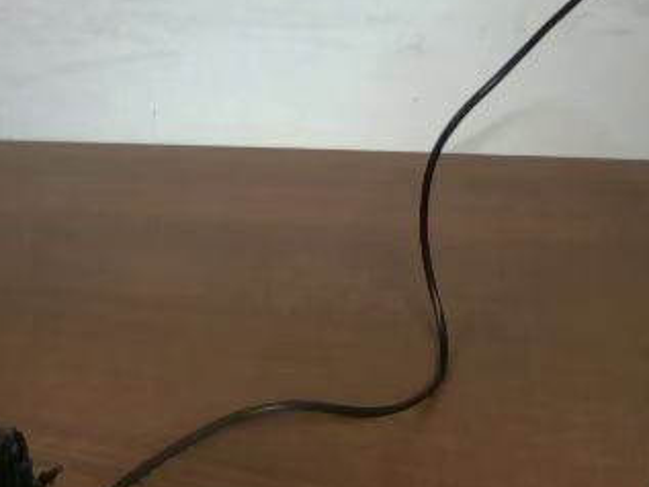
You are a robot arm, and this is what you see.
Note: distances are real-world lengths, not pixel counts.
<question>how far apart the spot at pixel (244, 406) and the spot at pixel (555, 9)</question>
<answer>40.5 cm</answer>
<question>how far apart the spot at pixel (314, 289) and the spot at pixel (234, 187)</question>
<answer>18.0 cm</answer>
<question>how far apart the spot at pixel (48, 181) and the spot at pixel (226, 230)</question>
<answer>21.6 cm</answer>
<question>Which is the far one, the spot at pixel (226, 230) or the spot at pixel (611, 408)?</question>
<answer>the spot at pixel (226, 230)</answer>
<question>Need depth of the spot at pixel (314, 289) from the camera.</question>
<answer>43.9 cm</answer>
<question>So how far away from us is the spot at pixel (48, 181) in this picture?</question>
<answer>62.5 cm</answer>
<question>Which of these two is further from the camera: the spot at pixel (555, 9), the spot at pixel (244, 406)?</question>
<answer>the spot at pixel (555, 9)</answer>
<question>Compute the depth of the spot at pixel (234, 187) in camera coordinates.</question>
<answer>58.4 cm</answer>
